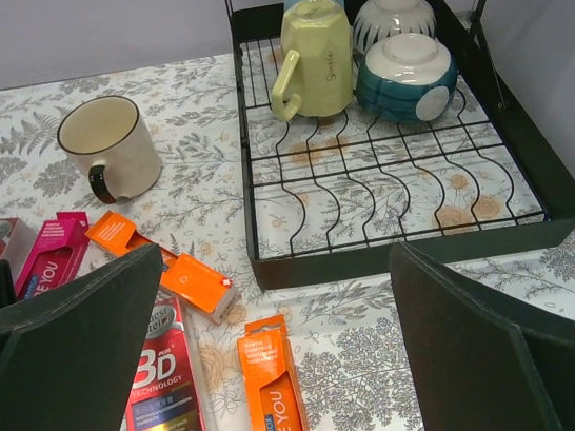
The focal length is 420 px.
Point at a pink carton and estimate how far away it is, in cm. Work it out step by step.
Pixel: (60, 246)
Endpoints: (33, 247), (78, 268)
Apparent span = √((78 − 33)² + (268 − 247)²) = 50 px
Physical span ≈ 4.9 cm
Depth = focal length × physical span ÷ apparent span = 420 × 4.9 ÷ 50 = 41.2 cm
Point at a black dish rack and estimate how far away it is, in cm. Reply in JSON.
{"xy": [315, 154], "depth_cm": 48.0}
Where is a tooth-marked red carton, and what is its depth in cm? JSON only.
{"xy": [167, 412], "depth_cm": 30.3}
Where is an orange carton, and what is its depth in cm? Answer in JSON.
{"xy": [266, 358], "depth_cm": 33.0}
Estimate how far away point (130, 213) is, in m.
0.47
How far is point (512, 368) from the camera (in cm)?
7.1
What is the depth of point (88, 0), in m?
0.57
